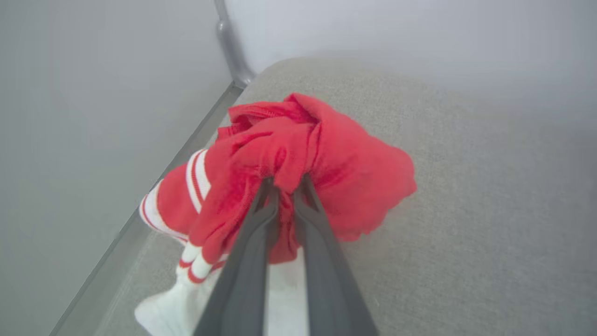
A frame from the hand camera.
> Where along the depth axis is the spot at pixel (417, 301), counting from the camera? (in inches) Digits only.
7.3
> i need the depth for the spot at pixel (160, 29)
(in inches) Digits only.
16.3
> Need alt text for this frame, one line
A wrist-camera view of dark gripper fingers at a bunched red and white cloth with striped edging.
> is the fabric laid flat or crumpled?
It's crumpled and bunched up.
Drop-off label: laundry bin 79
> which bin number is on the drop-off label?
The label says bin 79.
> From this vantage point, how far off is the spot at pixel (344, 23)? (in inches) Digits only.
18.7
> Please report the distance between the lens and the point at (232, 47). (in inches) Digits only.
24.3
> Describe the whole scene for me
Two dark gripper fingers reach up from the bottom of the frame to a red fabric item with white stripes and a white section. Behind it is a plain grey surface with pale, smooth areas at the upper left and along the top. A shiny metallic piece is partly visible near the top left.
